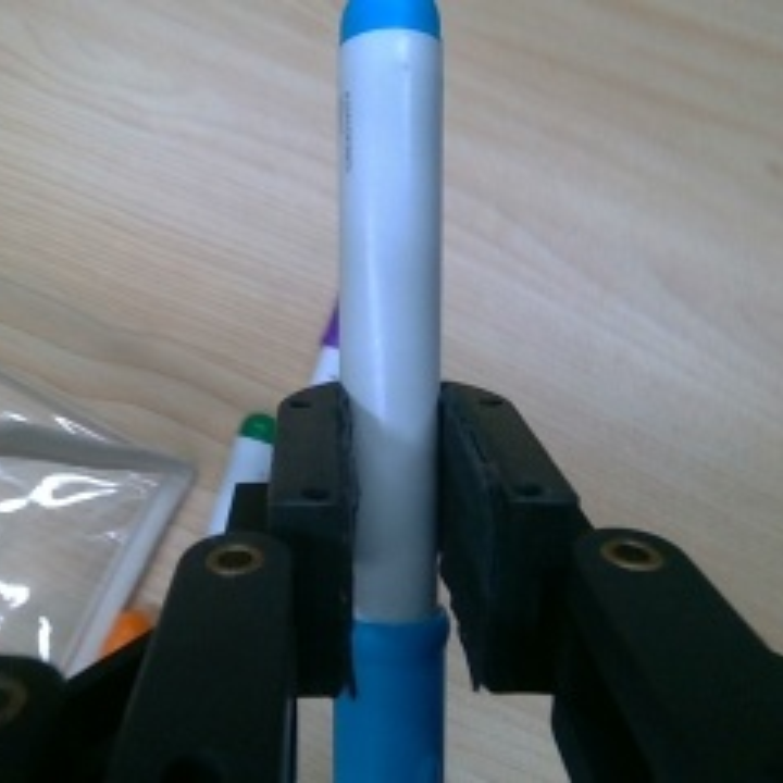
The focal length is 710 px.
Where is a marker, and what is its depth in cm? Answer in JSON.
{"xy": [389, 719], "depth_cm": 10.4}
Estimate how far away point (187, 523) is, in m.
0.246
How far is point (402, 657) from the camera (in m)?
0.102
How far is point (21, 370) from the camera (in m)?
0.261
